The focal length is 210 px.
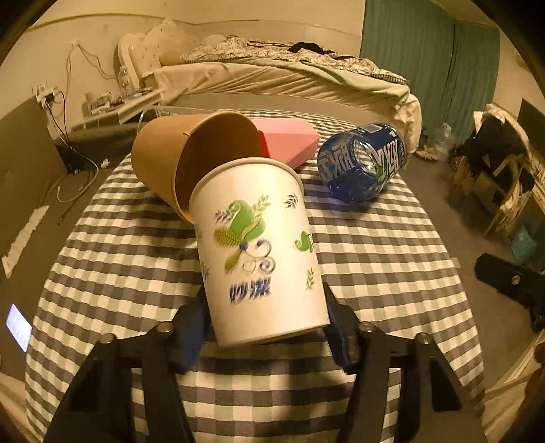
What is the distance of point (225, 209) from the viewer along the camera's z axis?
0.09m

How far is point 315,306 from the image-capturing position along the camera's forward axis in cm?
7.9

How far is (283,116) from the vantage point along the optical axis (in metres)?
0.35

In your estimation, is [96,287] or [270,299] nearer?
[270,299]

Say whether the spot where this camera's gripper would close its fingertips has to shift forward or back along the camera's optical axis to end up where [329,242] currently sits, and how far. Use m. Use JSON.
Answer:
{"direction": "forward", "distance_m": 0.028}

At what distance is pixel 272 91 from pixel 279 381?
135.2 centimetres

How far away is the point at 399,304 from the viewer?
12.3 centimetres

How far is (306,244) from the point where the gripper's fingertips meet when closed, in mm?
54

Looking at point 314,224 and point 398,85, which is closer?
point 314,224

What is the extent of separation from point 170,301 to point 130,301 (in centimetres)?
3.0

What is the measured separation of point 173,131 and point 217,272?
0.315 ft

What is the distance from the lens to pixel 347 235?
165 mm

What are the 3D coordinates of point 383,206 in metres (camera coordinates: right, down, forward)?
(0.125, -0.029, 0.194)

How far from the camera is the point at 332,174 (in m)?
0.19

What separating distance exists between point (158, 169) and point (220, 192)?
0.202ft

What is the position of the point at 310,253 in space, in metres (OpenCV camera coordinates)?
(0.020, 0.009, 0.089)

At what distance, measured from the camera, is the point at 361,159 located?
0.495 ft

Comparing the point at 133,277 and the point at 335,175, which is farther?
the point at 335,175

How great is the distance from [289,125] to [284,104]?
45.59 inches

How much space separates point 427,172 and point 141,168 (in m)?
2.11

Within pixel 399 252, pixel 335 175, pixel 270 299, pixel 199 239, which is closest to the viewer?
pixel 270 299

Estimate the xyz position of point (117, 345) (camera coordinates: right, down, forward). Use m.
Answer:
(-0.060, 0.046, 0.060)

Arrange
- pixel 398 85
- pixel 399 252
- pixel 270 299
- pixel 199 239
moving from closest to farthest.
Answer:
1. pixel 270 299
2. pixel 199 239
3. pixel 399 252
4. pixel 398 85

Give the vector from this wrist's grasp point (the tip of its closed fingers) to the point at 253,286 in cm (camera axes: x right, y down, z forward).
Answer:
(-0.4, -1.5, -5.3)

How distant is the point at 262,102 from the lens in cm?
110.7

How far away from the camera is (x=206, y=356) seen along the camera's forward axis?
3.92 inches

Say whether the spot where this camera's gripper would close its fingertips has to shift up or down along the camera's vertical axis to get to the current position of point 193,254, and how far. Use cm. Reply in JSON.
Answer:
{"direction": "up", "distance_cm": 2.0}
